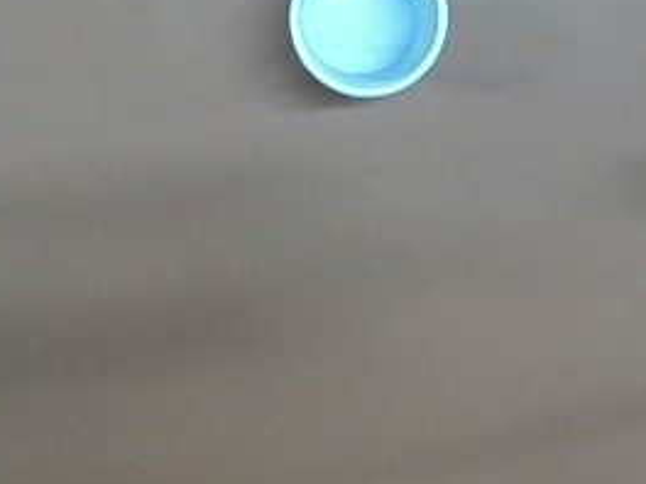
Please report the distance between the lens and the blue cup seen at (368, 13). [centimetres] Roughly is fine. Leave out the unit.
62

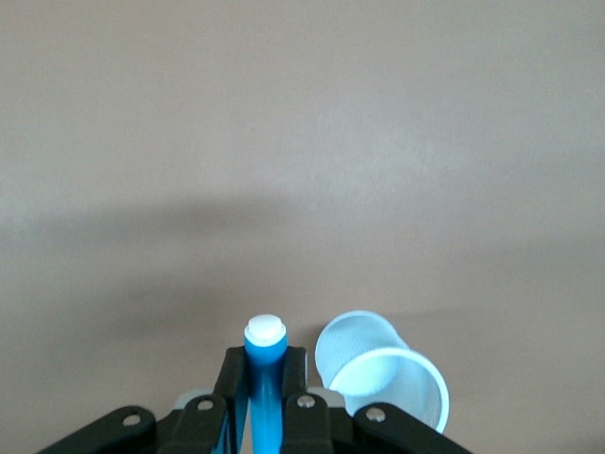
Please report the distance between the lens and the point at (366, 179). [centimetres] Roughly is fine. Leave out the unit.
38

